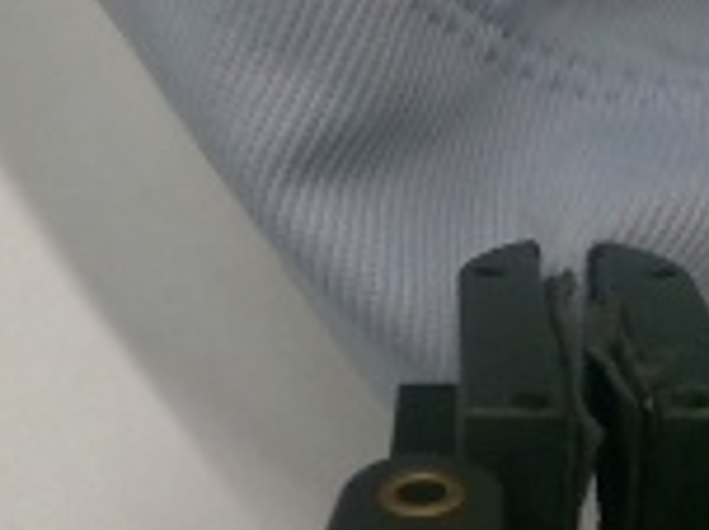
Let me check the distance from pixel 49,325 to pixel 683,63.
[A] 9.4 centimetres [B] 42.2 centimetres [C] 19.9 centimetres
A

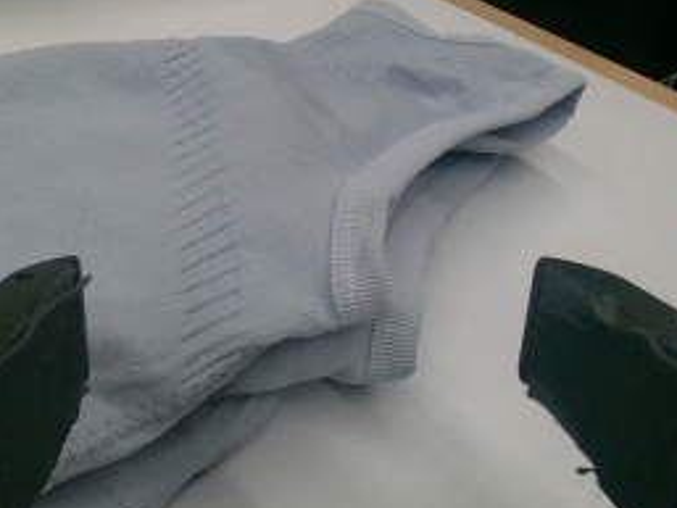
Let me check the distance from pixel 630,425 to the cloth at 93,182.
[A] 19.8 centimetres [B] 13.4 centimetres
B

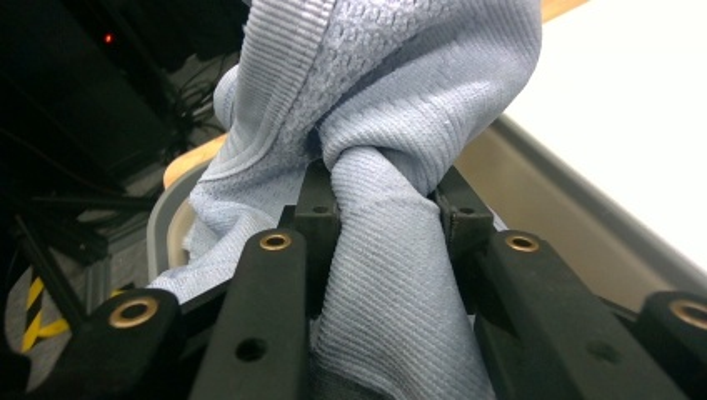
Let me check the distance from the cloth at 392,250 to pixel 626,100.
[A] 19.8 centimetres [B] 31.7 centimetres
B

